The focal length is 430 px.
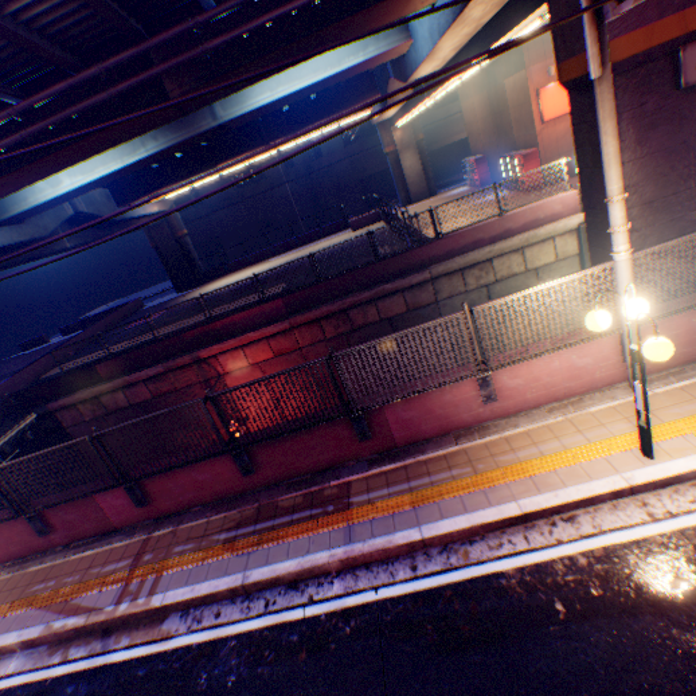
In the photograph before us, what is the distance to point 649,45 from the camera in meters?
7.03

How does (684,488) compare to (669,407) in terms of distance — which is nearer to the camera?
(684,488)

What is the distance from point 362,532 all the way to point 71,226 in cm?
2588

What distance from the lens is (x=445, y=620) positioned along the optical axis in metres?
5.10

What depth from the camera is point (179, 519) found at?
815 centimetres

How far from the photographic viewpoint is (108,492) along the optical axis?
8.16 metres

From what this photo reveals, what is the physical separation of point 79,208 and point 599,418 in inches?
1034

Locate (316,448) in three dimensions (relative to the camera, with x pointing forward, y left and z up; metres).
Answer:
(7.91, 0.61, -1.86)

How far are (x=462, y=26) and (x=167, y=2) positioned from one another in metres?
7.38

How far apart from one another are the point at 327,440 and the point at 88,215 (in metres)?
23.5

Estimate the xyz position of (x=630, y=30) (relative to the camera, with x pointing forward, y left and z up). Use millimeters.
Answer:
(6950, -4306, 4865)

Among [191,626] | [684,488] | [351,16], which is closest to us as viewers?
[684,488]

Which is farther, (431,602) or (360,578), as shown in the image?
(360,578)

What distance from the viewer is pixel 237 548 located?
694cm

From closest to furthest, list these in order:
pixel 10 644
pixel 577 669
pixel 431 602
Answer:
pixel 577 669
pixel 431 602
pixel 10 644

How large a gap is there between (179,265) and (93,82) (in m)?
29.2

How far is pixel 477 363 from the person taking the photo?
735 centimetres

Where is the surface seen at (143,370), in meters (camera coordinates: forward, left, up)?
(18.52, 9.13, -1.00)

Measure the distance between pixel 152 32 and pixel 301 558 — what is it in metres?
12.0

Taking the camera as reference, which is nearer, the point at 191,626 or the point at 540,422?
the point at 191,626

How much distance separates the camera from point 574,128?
853cm

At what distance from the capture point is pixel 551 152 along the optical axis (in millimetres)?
23606

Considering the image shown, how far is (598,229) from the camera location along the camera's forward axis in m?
8.86
